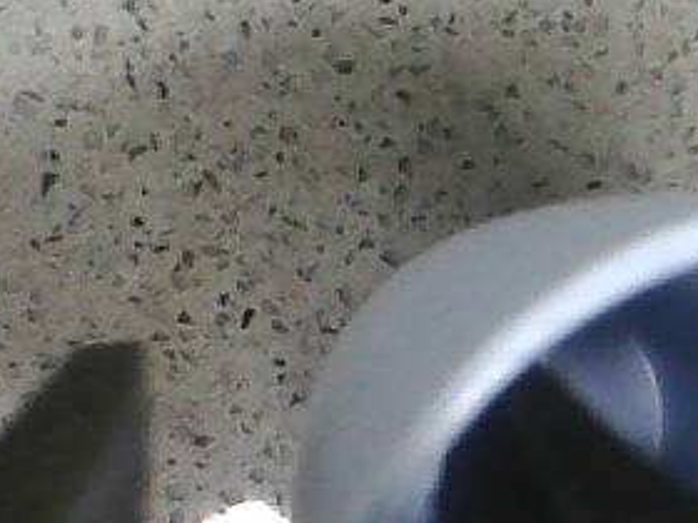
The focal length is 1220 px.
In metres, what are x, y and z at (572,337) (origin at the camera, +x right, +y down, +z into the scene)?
(0.033, 0.011, 0.184)

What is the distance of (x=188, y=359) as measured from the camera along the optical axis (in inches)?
7.13

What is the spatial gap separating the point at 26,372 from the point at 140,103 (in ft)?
0.14

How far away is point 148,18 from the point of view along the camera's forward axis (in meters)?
0.18

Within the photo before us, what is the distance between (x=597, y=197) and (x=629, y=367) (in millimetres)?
26

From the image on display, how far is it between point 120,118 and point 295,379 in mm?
47

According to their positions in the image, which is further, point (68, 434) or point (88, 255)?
point (88, 255)

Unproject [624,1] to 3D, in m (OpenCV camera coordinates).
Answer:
(0.043, -0.040, 0.189)

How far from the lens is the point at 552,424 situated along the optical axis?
0.10 metres

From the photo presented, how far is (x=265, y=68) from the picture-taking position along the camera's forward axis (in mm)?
181

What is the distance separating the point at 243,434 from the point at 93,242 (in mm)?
36

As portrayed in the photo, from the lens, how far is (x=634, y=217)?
0.17m

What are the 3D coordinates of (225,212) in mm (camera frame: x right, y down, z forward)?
(-18, -7, 181)

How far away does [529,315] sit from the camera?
0.418ft

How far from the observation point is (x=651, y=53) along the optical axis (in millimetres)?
190

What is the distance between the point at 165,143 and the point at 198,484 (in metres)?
0.05

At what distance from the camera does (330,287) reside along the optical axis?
0.18 m

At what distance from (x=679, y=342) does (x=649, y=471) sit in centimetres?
9.2

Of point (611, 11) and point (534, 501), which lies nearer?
point (534, 501)

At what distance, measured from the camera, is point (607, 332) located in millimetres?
187
